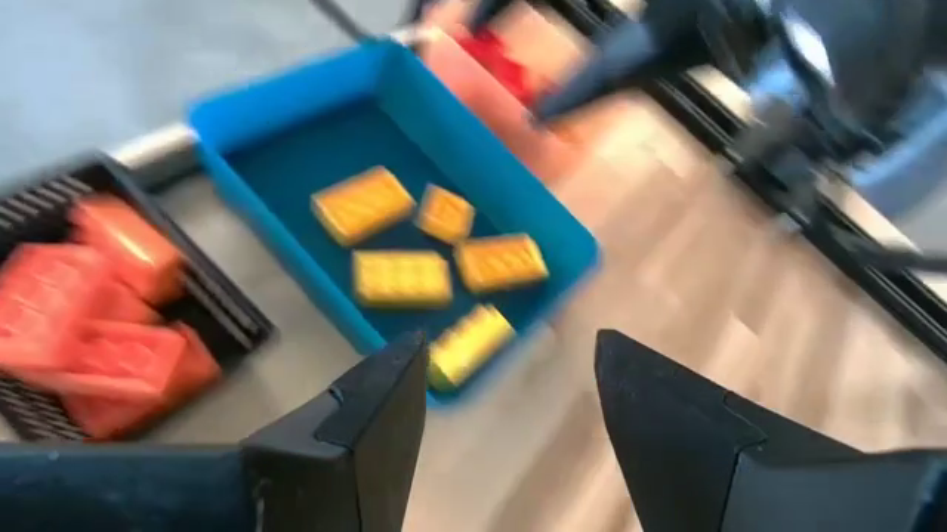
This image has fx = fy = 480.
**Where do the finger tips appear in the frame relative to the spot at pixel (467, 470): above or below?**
In the frame, the finger tips are above the spot at pixel (467, 470).

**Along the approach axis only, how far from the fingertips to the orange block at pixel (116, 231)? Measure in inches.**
The orange block at pixel (116, 231) is 6.5 inches ahead.

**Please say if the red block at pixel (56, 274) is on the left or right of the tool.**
It's left for the red block at pixel (56, 274).

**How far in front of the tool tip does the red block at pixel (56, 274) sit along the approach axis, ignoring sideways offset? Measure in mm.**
Still 130 millimeters.

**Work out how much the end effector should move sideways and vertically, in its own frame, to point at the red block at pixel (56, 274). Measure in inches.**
Aligning the claw with the red block at pixel (56, 274) in gripper coordinates takes 8.9 inches left and 1.2 inches down.

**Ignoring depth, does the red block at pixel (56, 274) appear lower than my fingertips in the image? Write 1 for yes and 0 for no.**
0.

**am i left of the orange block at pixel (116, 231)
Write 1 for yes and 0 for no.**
0

